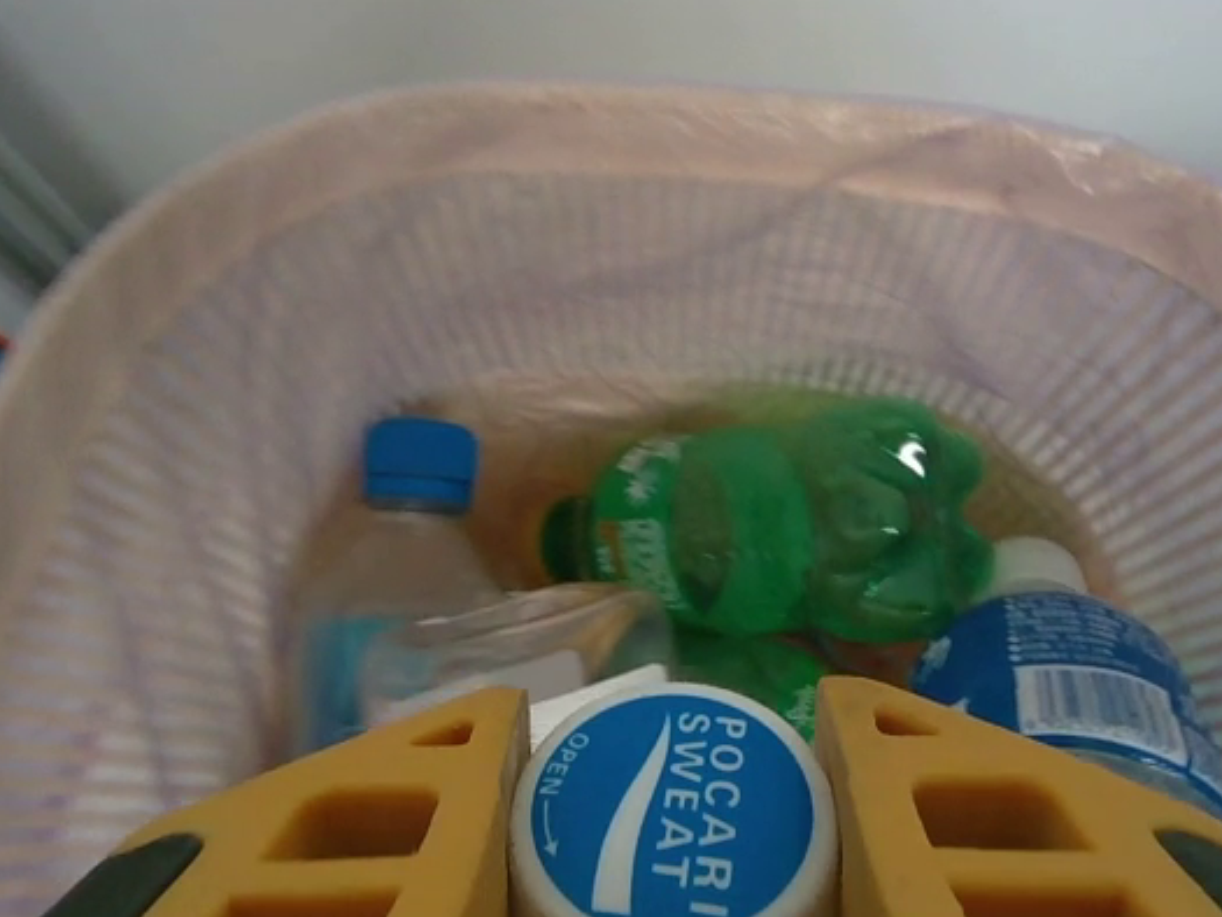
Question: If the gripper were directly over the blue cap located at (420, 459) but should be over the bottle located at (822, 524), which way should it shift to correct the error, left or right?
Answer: right

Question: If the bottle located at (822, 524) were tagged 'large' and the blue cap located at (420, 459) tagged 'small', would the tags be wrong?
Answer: no

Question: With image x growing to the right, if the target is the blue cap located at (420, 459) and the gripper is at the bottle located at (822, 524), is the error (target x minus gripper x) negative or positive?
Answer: negative

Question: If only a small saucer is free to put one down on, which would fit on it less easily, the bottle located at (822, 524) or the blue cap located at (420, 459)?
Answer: the bottle

